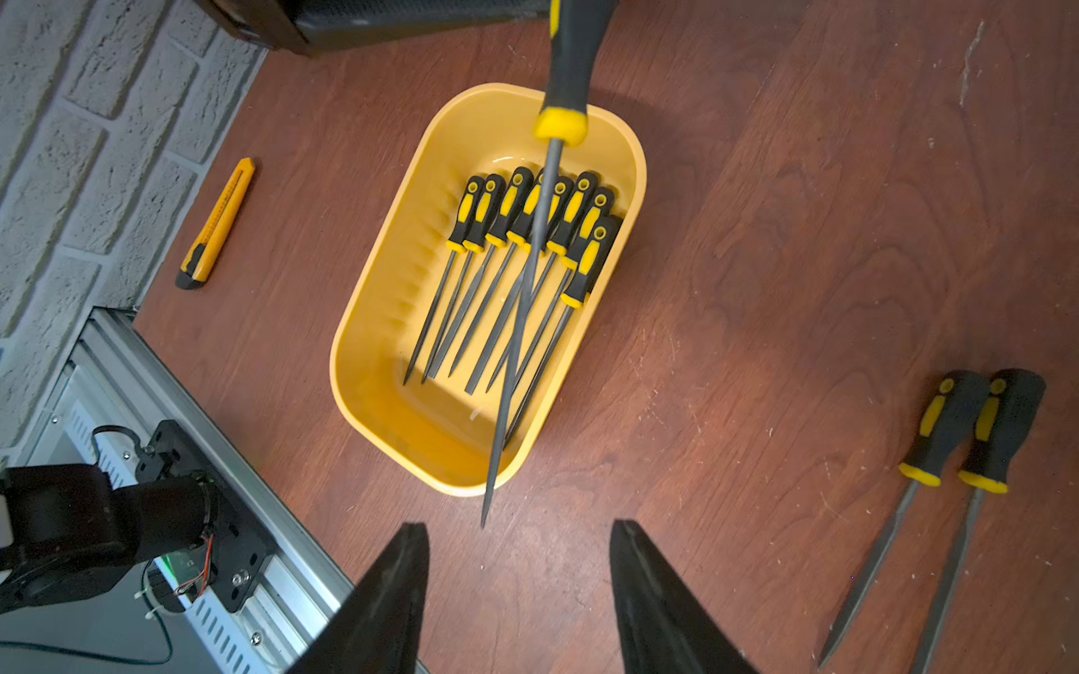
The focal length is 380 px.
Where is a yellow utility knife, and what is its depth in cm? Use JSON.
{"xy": [204, 251], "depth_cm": 42.1}
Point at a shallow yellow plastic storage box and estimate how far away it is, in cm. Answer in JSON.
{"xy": [429, 424], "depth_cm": 30.3}
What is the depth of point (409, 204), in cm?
28.5
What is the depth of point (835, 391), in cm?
23.1
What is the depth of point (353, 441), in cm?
33.9
